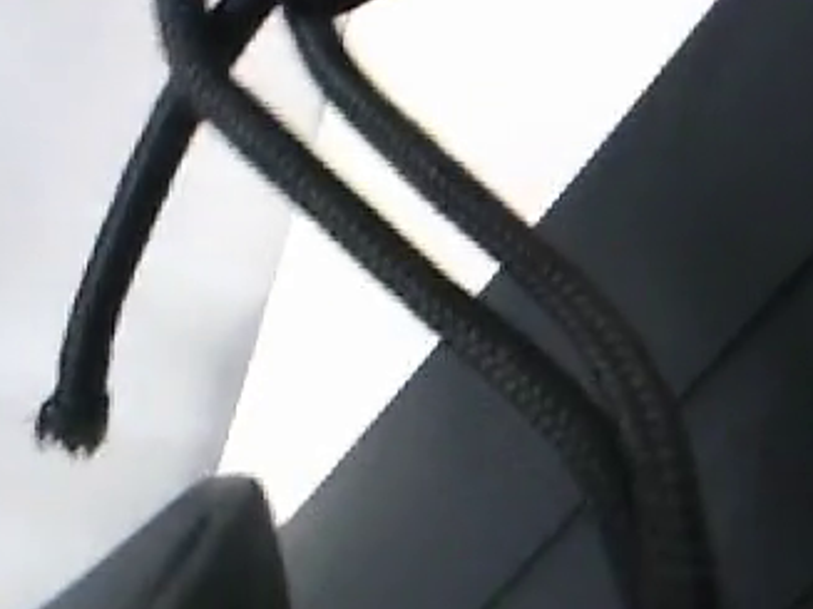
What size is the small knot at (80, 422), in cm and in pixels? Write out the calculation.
Physical span ≈ 1.2 cm
Edges: (39, 416), (108, 427)
Span in the image = √((108 − 39)² + (427 − 416)²) = 70 px
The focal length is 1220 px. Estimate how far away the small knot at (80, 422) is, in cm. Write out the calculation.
Distance = focal length × physical span ÷ span in the image = 1220 × 1.2 ÷ 70 = 20.9 cm
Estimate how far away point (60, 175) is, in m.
0.409
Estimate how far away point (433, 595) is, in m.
0.207
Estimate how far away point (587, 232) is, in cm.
21.2
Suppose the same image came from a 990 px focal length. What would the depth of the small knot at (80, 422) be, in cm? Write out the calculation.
Distance = focal length × physical span ÷ span in the image = 990 × 1.2 ÷ 70 = 17.0 cm
